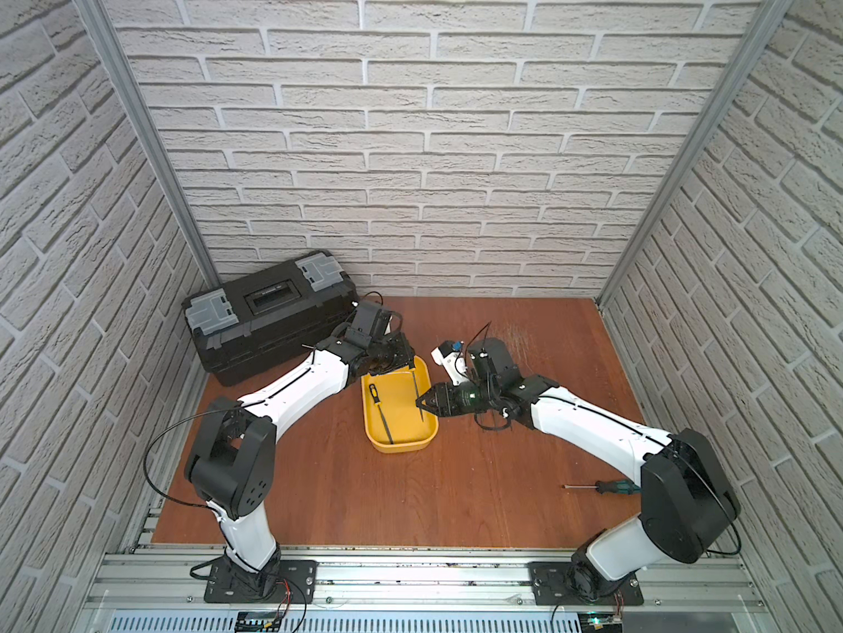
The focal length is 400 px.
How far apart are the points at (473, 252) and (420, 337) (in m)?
0.286
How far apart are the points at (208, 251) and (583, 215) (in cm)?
102.6
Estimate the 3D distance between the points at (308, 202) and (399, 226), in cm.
24.4
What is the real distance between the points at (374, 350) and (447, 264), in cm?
53.3
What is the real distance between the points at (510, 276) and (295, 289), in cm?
63.7
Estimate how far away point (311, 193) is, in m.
1.007
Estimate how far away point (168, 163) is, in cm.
92.8
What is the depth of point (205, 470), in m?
0.491
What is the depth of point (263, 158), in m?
0.937
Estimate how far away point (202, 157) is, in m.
0.936
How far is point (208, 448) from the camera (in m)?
0.488
